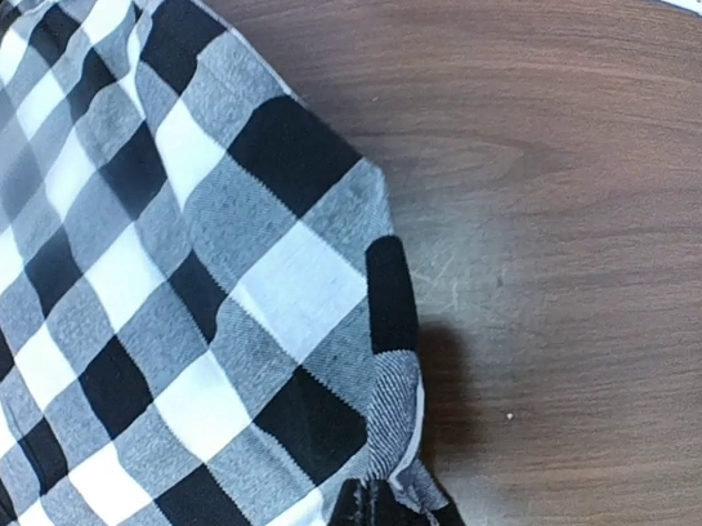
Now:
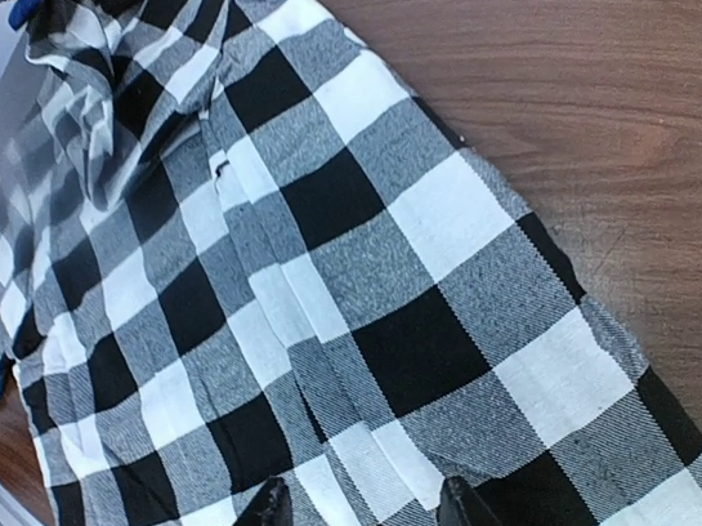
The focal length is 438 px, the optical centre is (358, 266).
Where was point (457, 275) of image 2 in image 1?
[141, 319]
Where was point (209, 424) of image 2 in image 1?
[19, 442]
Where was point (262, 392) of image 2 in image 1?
[44, 415]
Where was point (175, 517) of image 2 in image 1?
[14, 519]
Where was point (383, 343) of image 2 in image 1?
[102, 376]
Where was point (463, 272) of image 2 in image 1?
[143, 317]
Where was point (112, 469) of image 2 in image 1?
out of view
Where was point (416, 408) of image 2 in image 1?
[127, 427]
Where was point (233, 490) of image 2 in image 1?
[41, 493]
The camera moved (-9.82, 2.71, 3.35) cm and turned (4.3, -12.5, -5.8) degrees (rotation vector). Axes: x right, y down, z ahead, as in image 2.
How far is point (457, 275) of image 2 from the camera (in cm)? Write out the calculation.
Match in image 1: (141, 319)
Lens distortion: too large to triangulate
Depth by eye ≈ 16.4 cm
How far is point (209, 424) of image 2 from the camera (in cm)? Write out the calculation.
Match in image 1: (19, 442)
Lens distortion: too large to triangulate
Depth by eye ≈ 19.7 cm
